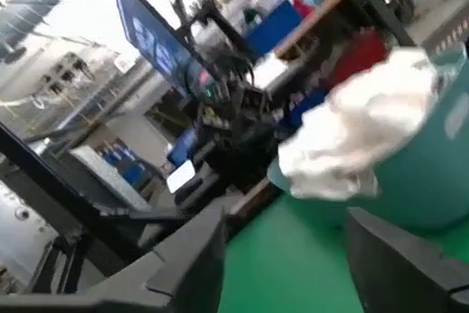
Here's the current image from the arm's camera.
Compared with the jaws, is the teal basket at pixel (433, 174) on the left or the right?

I'd say right.

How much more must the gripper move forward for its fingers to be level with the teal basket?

221 millimetres from the fingertips.

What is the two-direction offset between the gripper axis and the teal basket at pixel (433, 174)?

It's 164 millimetres right and 80 millimetres down.

